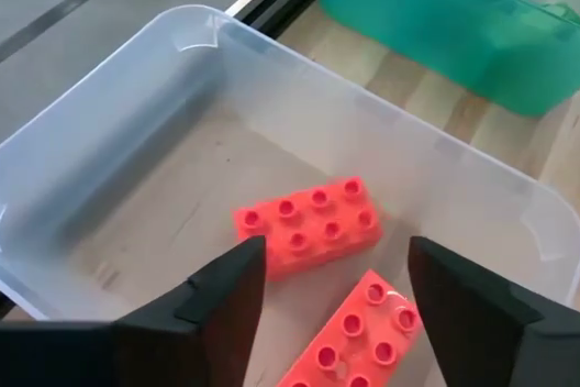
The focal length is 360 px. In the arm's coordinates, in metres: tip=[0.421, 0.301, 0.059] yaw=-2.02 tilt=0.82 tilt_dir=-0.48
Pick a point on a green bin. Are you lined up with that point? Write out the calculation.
Green bin: pixel (522, 46)
Going straight down, the gripper lands at: (329, 295)
Error right in the image ≈ 0.103 m
Error up in the image ≈ 0.121 m
Image right, in the arm's axes = (cos(yaw), sin(yaw)) = (cos(-2.02), sin(-2.02)) = (-0.434, -0.901)
Image up, in the arm's axes = (-sin(yaw), cos(yaw)) = (0.901, -0.434)
Move = error right × image right + error up × image up = 0.103 × (-0.434, -0.901) + 0.121 × (0.901, -0.434) = (0.064, -0.145) m
Goal = tip + move = (0.421, 0.301) + (0.064, -0.145) = (0.485, 0.156) m
Distance to move = √(0.064² + (-0.145)²) = 0.158 m
Lined up (within 0.02 m)? 0.158 ≥ 0.02, so no
